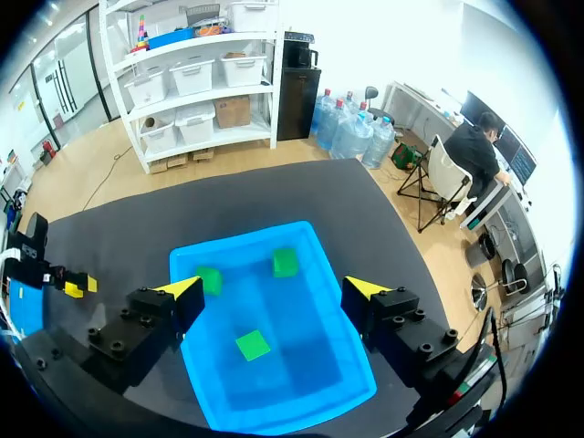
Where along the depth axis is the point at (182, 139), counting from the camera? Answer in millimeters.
Roughly 1328 mm.
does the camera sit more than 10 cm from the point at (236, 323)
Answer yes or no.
yes
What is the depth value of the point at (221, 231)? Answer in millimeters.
It's roughly 296 mm from the lens.
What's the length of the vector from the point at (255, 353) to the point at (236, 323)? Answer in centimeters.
I'd say 5.0 cm.
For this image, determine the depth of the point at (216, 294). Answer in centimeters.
Around 22.5 cm.
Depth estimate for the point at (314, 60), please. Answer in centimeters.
The camera is 120.4 cm from the point at (314, 60).
